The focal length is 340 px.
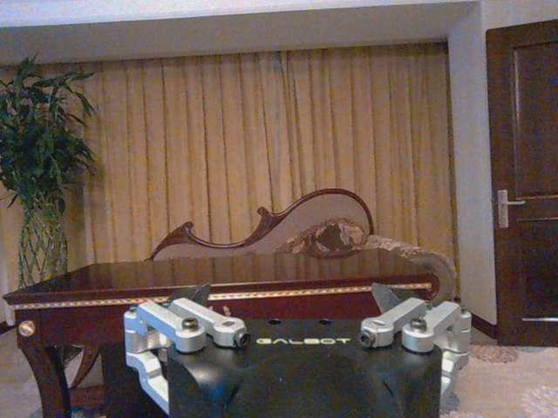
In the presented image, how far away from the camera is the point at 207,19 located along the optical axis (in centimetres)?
227.8

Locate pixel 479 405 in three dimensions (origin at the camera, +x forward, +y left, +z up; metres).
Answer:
(1.573, -0.950, -0.907)

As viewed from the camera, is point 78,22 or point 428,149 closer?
point 78,22

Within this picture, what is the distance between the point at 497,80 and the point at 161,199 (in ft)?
8.787

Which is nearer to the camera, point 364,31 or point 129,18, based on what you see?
point 129,18

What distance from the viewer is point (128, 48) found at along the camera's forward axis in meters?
2.659

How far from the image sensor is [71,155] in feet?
8.000

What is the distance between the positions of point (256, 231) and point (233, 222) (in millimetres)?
569

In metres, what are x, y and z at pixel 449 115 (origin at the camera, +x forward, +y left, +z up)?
(3.040, -1.564, 0.862)

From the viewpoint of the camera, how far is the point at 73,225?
3052 mm

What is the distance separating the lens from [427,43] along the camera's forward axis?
3036 millimetres

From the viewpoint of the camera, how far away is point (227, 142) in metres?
3.038

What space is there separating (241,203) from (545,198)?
7.196 ft

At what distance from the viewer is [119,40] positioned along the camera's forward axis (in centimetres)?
250.5

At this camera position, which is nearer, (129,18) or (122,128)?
(129,18)

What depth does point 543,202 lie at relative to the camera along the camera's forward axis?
6.824 feet

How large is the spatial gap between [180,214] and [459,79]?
98.61 inches
